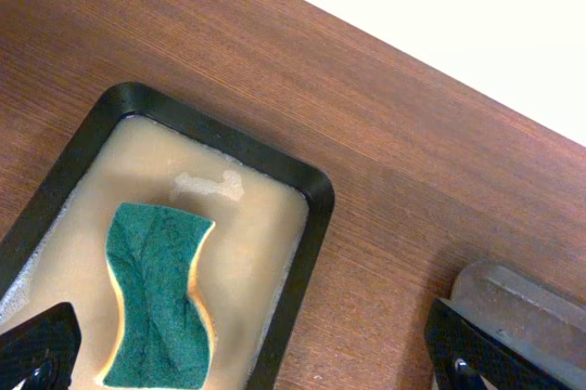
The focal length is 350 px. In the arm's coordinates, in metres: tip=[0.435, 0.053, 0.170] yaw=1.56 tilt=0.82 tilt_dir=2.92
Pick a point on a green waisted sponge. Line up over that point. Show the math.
Green waisted sponge: at (165, 337)
Spot straight below the gripper: (202, 319)
Offset right in the image ≈ -0.023 m
Offset up in the image ≈ -0.011 m
Image right, in the arm's axes = (cos(yaw), sin(yaw)) = (cos(1.56), sin(1.56)) = (0.011, 1.000)
Image up, in the arm's axes = (-sin(yaw), cos(yaw)) = (-1.000, 0.011)
Move = offset right × image right + offset up × image up = -0.023 × (0.011, 1.000) + (-0.011) × (-1.000, 0.011) = (0.011, -0.023) m
Target = tip + move = (0.435, 0.053) + (0.011, -0.023) = (0.446, 0.030) m
Length of the move = √(0.011² + (-0.023)²) = 0.025 m
Lined up before the move (within 0.02 m)? 0.025 ≥ 0.02, so no
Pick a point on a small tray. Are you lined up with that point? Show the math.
Small tray: at (129, 99)
Spot straight below the gripper: (202, 319)
Offset right in the image ≈ -0.066 m
Offset up in the image ≈ 0.162 m
Image right, in the arm's axes = (cos(yaw), sin(yaw)) = (cos(1.56), sin(1.56)) = (0.011, 1.000)
Image up, in the arm's axes = (-sin(yaw), cos(yaw)) = (-1.000, 0.011)
Move = offset right × image right + offset up × image up = -0.066 × (0.011, 1.000) + 0.162 × (-1.000, 0.011) = (-0.163, -0.064) m
Target = tip + move = (0.435, 0.053) + (-0.163, -0.064) = (0.272, -0.011) m
Length of the move = √((-0.163)² + (-0.064)²) = 0.175 m
Lined up (within 0.02 m)? 0.175 ≥ 0.02, so no
